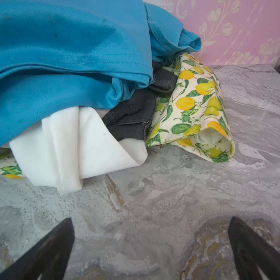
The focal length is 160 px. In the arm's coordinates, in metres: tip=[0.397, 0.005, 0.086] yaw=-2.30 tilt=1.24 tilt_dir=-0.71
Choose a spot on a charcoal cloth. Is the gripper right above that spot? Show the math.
Charcoal cloth: at (133, 109)
Going straight down, the gripper lands at: (151, 253)
Offset right in the image ≈ -0.022 m
Offset up in the image ≈ 0.158 m
Image right, in the arm's axes = (cos(yaw), sin(yaw)) = (cos(-2.30), sin(-2.30)) = (-0.666, -0.746)
Image up, in the arm's axes = (-sin(yaw), cos(yaw)) = (0.746, -0.666)
Move = offset right × image right + offset up × image up = -0.022 × (-0.666, -0.746) + 0.158 × (0.746, -0.666) = (0.133, -0.089) m
New position = tip + move = (0.397, 0.005) + (0.133, -0.089) = (0.530, -0.084) m
Distance to move = √(0.133² + (-0.089)²) = 0.160 m
Lined up (within 0.02 m)? 0.160 ≥ 0.02, so no
